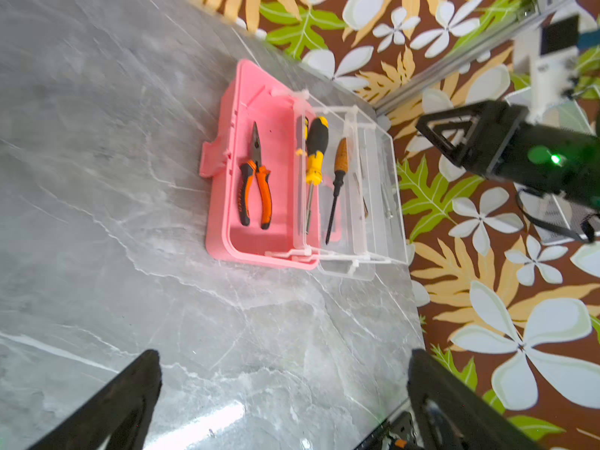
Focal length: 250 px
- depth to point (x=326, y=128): 391 millimetres.
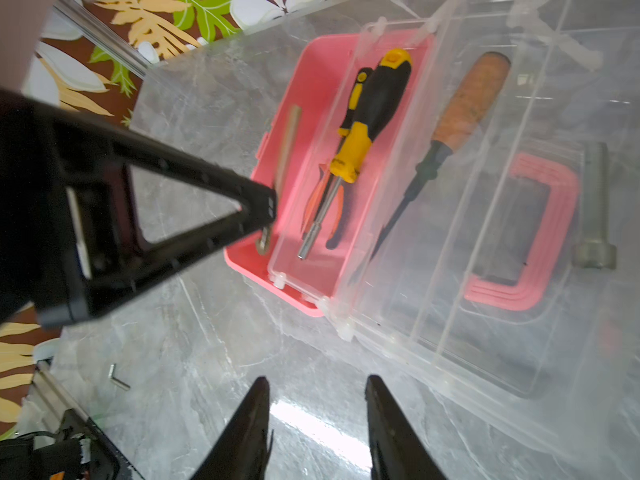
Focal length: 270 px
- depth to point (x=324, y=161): 356 millimetres.
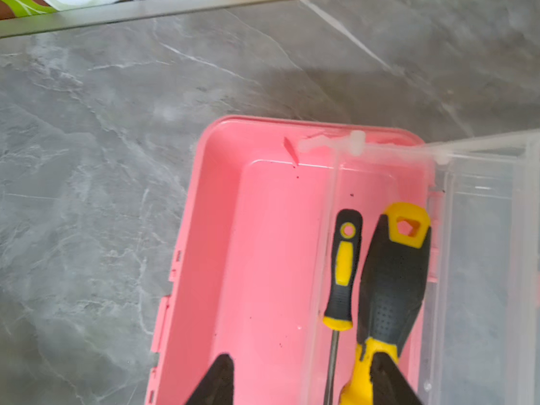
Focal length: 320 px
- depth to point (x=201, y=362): 258 millimetres.
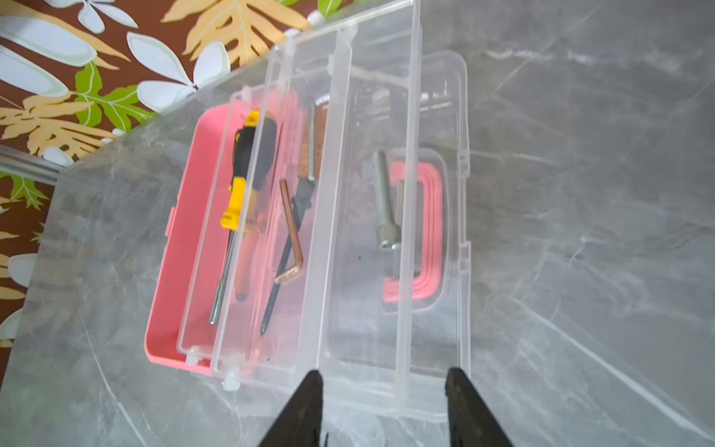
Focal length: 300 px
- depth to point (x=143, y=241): 509 millimetres.
